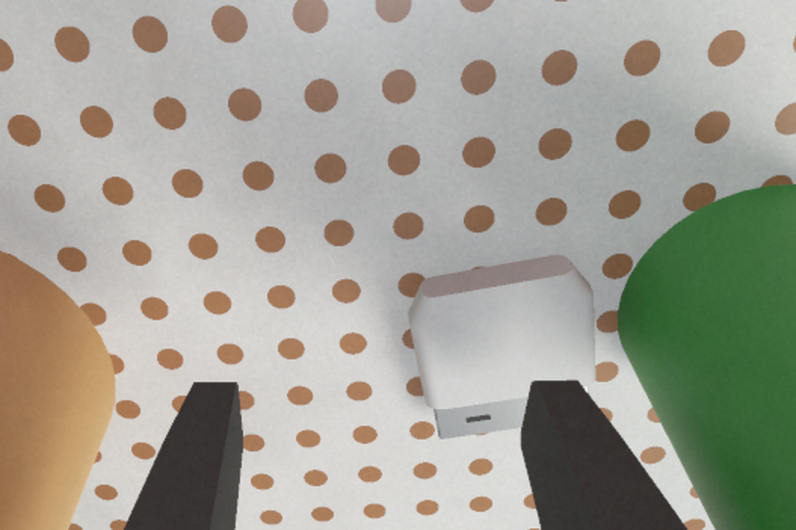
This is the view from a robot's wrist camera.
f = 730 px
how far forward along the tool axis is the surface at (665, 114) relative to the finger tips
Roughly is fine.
2 cm
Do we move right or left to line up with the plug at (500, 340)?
right
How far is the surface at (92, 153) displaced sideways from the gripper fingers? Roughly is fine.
5 cm left
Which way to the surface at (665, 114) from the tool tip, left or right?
right
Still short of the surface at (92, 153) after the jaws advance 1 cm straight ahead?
yes
